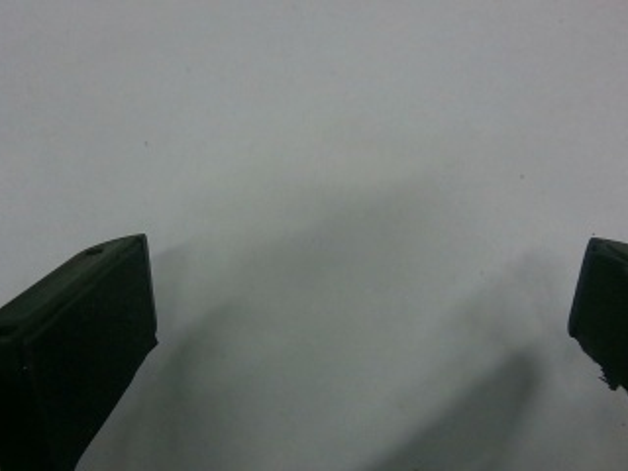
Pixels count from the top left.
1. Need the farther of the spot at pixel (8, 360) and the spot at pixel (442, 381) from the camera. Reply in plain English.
The spot at pixel (442, 381), I'd say.
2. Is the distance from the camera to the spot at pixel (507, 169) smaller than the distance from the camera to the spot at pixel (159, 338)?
no
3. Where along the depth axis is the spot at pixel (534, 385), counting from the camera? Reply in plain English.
Looks like 0.104 m.
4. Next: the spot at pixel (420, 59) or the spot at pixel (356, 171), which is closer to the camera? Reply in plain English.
Going with the spot at pixel (356, 171).
